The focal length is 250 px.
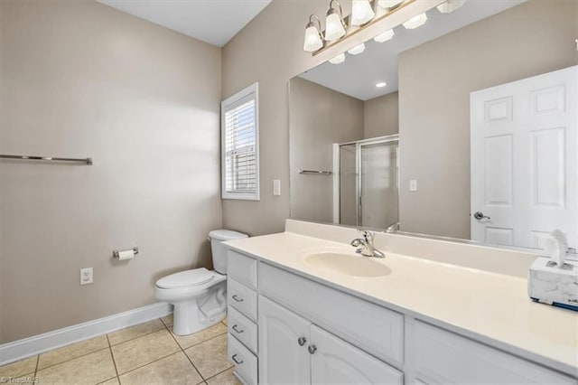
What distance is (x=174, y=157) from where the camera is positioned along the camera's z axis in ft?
7.55

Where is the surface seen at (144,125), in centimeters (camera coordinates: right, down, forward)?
(-124, -57, 215)

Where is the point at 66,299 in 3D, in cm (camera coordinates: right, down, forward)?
(-163, 78, 184)

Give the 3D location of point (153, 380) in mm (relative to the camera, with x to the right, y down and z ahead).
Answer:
(-781, 1089, 1457)

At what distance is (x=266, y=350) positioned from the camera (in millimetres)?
1185

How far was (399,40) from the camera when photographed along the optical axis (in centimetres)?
123

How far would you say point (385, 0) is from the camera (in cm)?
121

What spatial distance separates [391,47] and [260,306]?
144 centimetres

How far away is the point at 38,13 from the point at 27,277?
1.80 m

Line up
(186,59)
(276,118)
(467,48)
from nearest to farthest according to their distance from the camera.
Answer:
(467,48) → (276,118) → (186,59)

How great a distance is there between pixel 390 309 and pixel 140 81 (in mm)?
2454

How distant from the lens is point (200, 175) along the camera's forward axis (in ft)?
8.10

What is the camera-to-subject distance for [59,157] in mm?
1796

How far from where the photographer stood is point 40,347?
68.0 inches

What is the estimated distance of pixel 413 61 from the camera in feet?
3.92

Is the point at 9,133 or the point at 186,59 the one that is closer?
the point at 9,133

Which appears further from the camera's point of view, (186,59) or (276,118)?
(186,59)

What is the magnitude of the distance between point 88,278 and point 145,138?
118 cm

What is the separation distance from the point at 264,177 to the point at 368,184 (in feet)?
3.07

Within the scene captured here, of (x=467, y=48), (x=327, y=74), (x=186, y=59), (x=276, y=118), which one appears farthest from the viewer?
(x=186, y=59)

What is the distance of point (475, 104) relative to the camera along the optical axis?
3.23ft

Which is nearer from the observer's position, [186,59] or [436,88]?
[436,88]

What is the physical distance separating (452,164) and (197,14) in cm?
222
